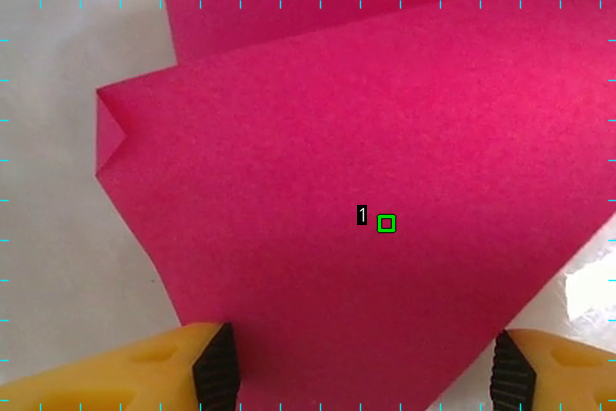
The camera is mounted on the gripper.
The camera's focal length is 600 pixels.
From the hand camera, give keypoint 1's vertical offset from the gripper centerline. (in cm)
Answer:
Move 1.5cm up.
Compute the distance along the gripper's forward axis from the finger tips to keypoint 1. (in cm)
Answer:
1.5cm along the approach axis.
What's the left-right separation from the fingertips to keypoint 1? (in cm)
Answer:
0.3cm to the right.
